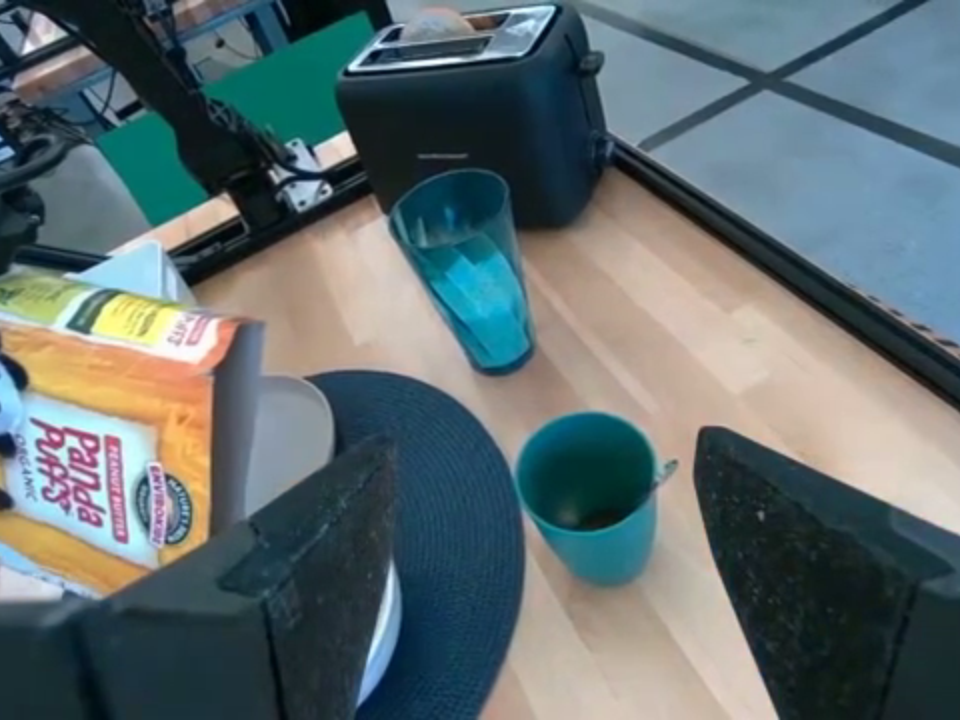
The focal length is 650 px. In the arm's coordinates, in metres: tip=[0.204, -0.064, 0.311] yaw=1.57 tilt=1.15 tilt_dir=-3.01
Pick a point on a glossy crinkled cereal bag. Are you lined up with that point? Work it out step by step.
Glossy crinkled cereal bag: pixel (39, 451)
Going straight down, the gripper lands: below the picture
Gap right in the picture ≈ -0.281 m
Gap up in the picture ≈ 0.136 m
Picture right, in the arm's axes = (cos(yaw), sin(yaw)) = (cos(1.57), sin(1.57)) = (0.001, 1.000)
Picture up, in the arm's axes = (-sin(yaw), cos(yaw)) = (-1.000, 0.001)
Move = gap right × picture right + gap up × picture up = -0.281 × (0.001, 1.000) + 0.136 × (-1.000, 0.001) = (-0.136, -0.281) m
New position = tip + move = (0.204, -0.064) + (-0.136, -0.281) = (0.068, -0.345) m
Distance to move = √((-0.136)² + (-0.281)²) = 0.312 m
Lined up (within 0.02 m)? 0.312 ≥ 0.02, so no
